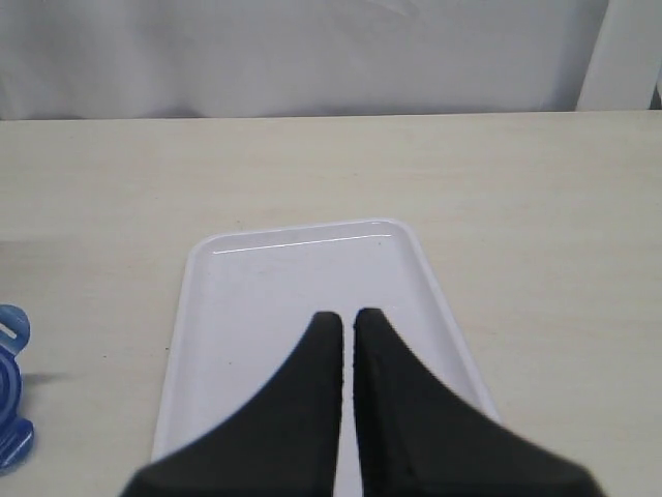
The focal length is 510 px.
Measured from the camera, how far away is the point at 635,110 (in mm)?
647

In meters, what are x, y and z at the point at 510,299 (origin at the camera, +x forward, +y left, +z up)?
(0.383, -0.135, -0.054)

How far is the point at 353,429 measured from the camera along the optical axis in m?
0.300

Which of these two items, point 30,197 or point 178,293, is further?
point 30,197

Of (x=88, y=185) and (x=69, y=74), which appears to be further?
(x=69, y=74)

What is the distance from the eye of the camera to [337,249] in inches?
17.23

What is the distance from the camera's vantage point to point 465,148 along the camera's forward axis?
0.581m

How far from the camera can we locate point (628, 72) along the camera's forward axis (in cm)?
61.5

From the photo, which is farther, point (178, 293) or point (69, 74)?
point (69, 74)

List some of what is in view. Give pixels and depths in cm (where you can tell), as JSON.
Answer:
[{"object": "lid", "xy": [8, 399]}, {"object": "white tray", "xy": [279, 300], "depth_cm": 38.6}]

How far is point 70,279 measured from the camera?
16.25 inches

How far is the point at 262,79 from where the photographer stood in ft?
2.065

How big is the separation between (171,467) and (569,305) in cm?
37.6

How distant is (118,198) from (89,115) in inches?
8.54

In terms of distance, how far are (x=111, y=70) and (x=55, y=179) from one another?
16.5 cm

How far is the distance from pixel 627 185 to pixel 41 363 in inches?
20.88

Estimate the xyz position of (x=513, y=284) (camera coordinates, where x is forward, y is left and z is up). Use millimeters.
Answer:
(397, -142, -43)

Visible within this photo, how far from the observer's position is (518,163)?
1.811 ft
